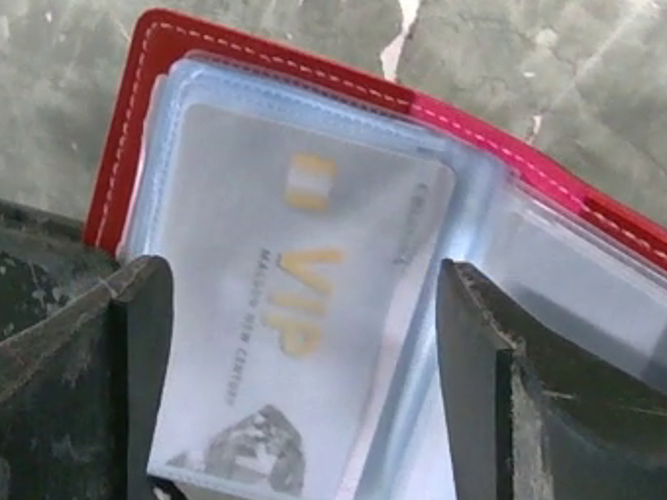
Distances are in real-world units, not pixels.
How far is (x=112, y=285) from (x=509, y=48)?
8.5 cm

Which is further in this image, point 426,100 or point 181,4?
point 181,4

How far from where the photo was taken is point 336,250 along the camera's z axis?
6.66 inches

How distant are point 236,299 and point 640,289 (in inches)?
3.07

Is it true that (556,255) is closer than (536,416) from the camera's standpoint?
No

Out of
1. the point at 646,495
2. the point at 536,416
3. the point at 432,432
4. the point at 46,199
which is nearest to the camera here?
the point at 646,495

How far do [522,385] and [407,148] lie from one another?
78mm

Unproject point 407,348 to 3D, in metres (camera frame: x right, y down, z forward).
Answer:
(0.015, 0.020, 0.177)

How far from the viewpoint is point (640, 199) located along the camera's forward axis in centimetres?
14.7

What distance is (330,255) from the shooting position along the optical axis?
6.68 inches

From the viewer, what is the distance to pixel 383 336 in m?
0.176

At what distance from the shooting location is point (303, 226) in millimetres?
167

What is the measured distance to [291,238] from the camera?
169mm

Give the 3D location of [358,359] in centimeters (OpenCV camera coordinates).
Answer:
(0.5, 2.2, 17.9)

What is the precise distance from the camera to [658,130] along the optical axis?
0.467ft

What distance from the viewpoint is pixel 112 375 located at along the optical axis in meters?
0.115

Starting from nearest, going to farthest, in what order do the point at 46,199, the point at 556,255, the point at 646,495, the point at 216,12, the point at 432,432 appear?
1. the point at 646,495
2. the point at 556,255
3. the point at 432,432
4. the point at 216,12
5. the point at 46,199

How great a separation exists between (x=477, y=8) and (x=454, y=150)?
0.029m

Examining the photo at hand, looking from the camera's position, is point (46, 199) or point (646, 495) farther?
point (46, 199)

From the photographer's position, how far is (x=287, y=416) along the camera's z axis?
186mm

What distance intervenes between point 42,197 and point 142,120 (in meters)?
0.153

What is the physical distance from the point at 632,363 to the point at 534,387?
0.222 ft

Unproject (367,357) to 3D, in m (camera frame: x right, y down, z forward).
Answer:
(0.007, 0.022, 0.179)
